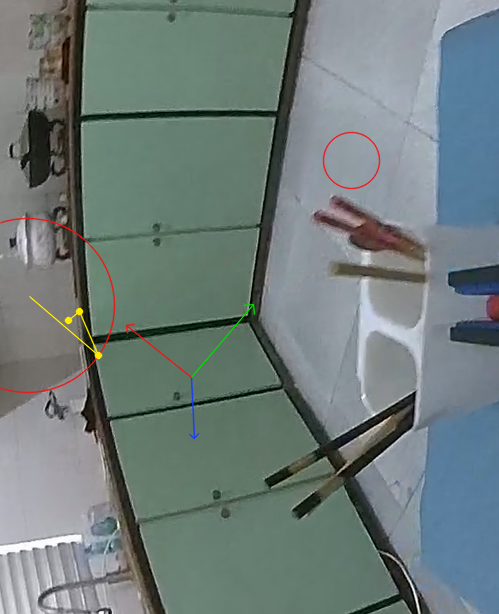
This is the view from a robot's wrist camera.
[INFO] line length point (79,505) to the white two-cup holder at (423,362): 2.18 m.
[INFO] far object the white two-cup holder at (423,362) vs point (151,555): Point (151,555).
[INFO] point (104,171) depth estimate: 1.83 m.
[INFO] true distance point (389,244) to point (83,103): 1.59 m.
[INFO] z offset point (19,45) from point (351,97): 0.38 m.
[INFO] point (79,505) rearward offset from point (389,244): 1.88 m.
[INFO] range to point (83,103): 1.65 m.
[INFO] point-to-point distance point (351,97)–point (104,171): 0.85 m.
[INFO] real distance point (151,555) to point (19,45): 1.91 m.
